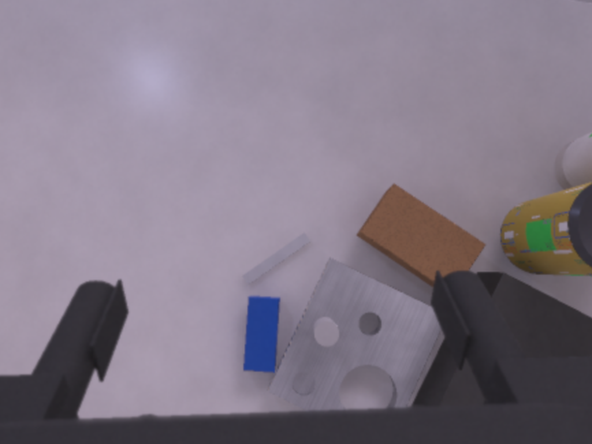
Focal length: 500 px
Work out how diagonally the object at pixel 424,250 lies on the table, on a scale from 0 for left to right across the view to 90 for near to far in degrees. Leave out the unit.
35

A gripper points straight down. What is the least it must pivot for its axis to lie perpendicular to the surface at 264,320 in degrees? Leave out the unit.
0

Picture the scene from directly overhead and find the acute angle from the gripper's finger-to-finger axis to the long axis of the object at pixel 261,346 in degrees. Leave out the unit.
85

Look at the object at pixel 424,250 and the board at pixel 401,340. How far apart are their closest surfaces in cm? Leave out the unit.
1.5

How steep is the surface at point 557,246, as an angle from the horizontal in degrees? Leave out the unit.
90

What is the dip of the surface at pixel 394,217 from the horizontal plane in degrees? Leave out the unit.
0

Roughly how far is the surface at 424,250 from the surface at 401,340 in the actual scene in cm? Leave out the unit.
8.0

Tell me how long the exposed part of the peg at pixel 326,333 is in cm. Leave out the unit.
3.2

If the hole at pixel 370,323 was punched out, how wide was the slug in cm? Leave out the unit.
2.0

